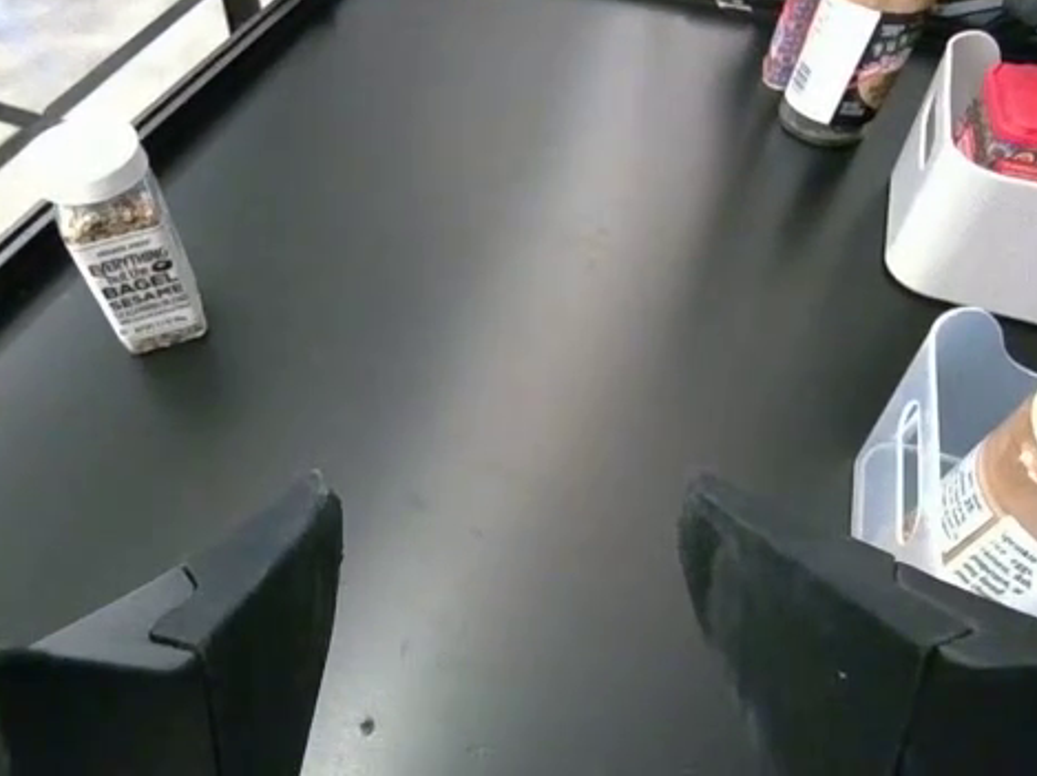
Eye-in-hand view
Prompt: In which horizontal direction must the white-capped jar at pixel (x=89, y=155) be translated to be centred in the frame?
a) right
b) left
Response: a

Prompt: Do you think the white-capped jar is too wide for the gripper fingers if they open to 2 cm?
a) Yes
b) No
Response: a

